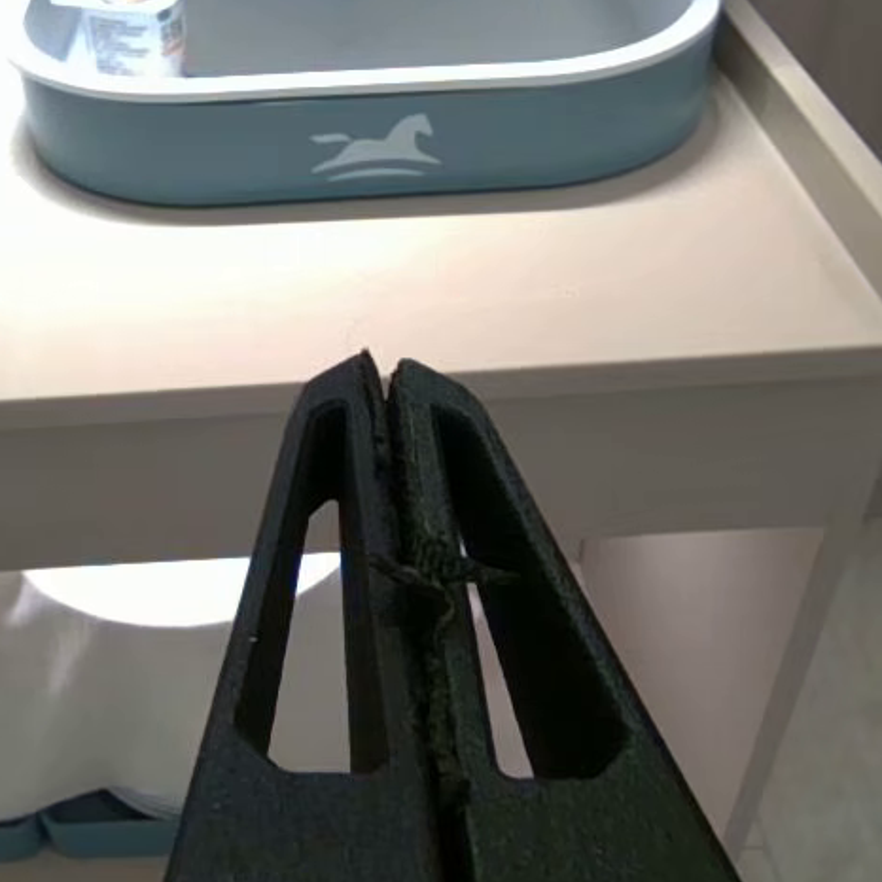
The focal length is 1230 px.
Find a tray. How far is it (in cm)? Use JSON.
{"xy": [451, 6], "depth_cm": 71.2}
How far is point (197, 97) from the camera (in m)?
0.526
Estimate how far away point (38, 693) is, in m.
0.740
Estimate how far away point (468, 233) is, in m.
0.528
